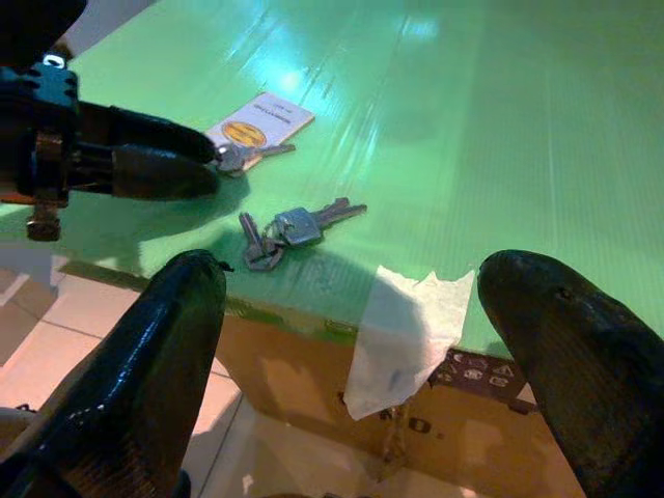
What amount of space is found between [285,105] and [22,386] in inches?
34.90

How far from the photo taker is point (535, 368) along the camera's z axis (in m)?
0.083

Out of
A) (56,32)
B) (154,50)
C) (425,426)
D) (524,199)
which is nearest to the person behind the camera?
(56,32)

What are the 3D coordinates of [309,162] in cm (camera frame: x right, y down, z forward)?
(-1.7, -5.3, 25.7)

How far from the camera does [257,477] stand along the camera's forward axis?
707mm

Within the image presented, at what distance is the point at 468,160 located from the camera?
0.246 metres

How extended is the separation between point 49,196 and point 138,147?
0.044 meters

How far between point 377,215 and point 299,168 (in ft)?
0.203

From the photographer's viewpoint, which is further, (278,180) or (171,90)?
(171,90)

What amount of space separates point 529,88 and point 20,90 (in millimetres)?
289

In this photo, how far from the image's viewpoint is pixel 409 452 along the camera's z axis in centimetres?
59.4

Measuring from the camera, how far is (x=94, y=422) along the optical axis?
0.053 meters

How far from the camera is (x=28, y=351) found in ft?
2.865

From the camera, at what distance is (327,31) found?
372 millimetres

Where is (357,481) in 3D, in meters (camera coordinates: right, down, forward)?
(0.033, 0.382, 0.679)

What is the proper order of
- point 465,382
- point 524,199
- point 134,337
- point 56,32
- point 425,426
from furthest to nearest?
point 425,426
point 524,199
point 465,382
point 56,32
point 134,337

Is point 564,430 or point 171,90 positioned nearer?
point 564,430

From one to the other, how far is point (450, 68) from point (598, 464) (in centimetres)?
30.0

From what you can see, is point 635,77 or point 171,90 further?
point 171,90

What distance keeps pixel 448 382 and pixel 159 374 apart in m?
0.161

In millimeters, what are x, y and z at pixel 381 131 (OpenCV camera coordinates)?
(29, -76, 270)

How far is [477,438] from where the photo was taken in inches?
16.94

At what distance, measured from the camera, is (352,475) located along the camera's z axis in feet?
2.252
